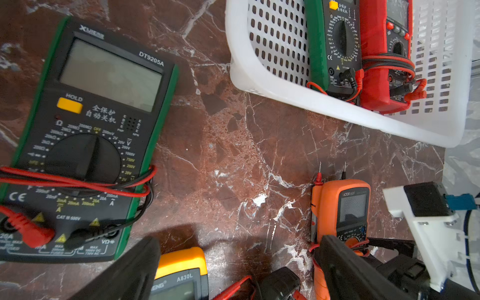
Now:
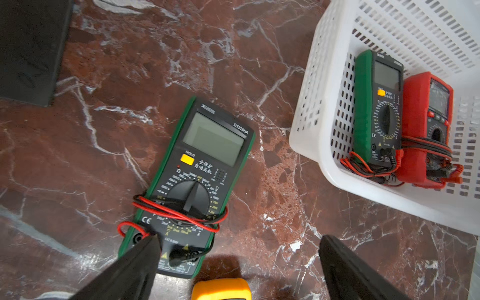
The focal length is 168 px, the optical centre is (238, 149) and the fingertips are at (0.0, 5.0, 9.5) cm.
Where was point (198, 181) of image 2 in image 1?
[97, 134]
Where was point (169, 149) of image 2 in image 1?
[36, 94]
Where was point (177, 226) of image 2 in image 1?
[75, 198]
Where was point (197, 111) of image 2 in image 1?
[76, 38]
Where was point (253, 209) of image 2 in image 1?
[200, 167]
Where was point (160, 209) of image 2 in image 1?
[34, 177]
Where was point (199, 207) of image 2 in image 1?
[104, 168]
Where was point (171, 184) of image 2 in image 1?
[50, 142]
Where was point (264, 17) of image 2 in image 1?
out of view
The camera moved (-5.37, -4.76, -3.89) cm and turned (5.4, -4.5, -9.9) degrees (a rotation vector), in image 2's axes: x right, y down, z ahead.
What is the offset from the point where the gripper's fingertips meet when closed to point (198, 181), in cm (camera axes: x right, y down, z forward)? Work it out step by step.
Match in image 1: (97, 134)
Lens distortion: small
Without the rotation = (97, 134) rotated by (-5.4, 4.5, 9.9) degrees = (122, 129)
Disparity in x = 122 − 198 = -76 px
Pixels from centre = 122 − 238 = -116 px
Depth = (focal length × move right − pixels from centre × move ahead) ÷ disparity = (168 × (-5.37) − (-116) × (-3.89)) ÷ (-76) = (-902.16 − 451.24) ÷ (-76) = -1353.4 ÷ (-76) = 17.8 cm
Right of the camera ≈ -4.2 cm
Down from the camera ≈ 3.2 cm
Offset = (right, down, depth) − fingertips = (-4.2, 3.2, 17.8) − (0.0, 5.0, 9.5) = (-4.2, -1.8, 8.3) cm
Is that point where the fingertips would close? no
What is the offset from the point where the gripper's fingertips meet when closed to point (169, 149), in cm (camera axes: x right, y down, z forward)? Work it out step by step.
Match in image 1: (36, 94)
Lens distortion: small
Without the rotation = (36, 94) rotated by (-5.4, 4.5, 9.9) degrees = (81, 86)
Disparity in x = 81 − 169 = -88 px
Pixels from centre = 81 − 238 = -157 px
Depth = (focal length × move right − pixels from centre × move ahead) ÷ disparity = (168 × (-5.37) − (-157) × (-3.89)) ÷ (-88) = (-902.16 − 610.73) ÷ (-88) = -1512.89 ÷ (-88) = 17.2 cm
Right of the camera = (x − centre x) × depth ÷ focal length = (169 − 238) × 17.2 ÷ 168 = -7.1 cm
Down from the camera = (y − centre y) × depth ÷ focal length = (149 − 149) × 17.2 ÷ 168 = 0.0 cm
Offset = (right, down, depth) − fingertips = (-7.1, 0.0, 17.2) − (0.0, 5.0, 9.5) = (-7.1, -5.0, 7.7) cm
Is that point where the fingertips would close? no
